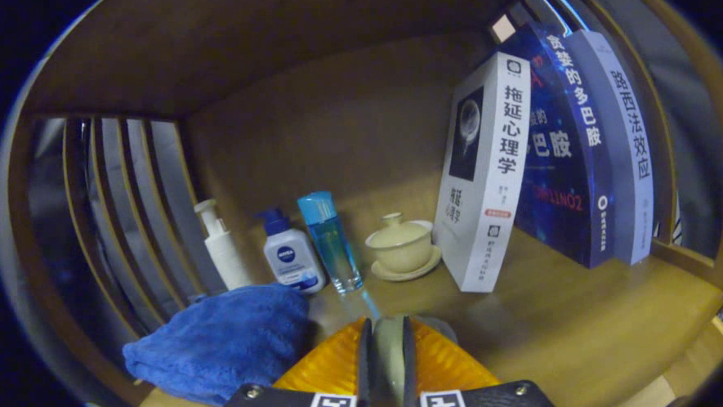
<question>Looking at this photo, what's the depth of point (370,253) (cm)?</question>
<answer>38.5</answer>
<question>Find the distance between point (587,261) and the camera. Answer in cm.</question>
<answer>18.4</answer>
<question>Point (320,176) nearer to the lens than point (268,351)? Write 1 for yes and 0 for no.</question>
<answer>0</answer>
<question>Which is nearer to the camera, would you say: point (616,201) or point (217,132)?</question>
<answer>point (616,201)</answer>
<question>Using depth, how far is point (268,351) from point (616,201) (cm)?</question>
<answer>32.4</answer>
